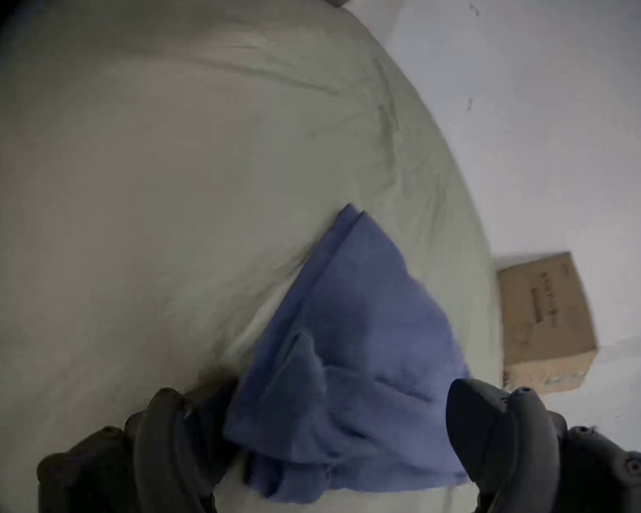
Using depth, how far is point 481,415 from point 481,295? 22.5 inches
dist point 485,349 to point 484,260? 15.2 inches
What distance separates point 480,208 from point 531,341? 26.8 inches
How far off is point 480,208 from whoever took this picture? 37.2 inches
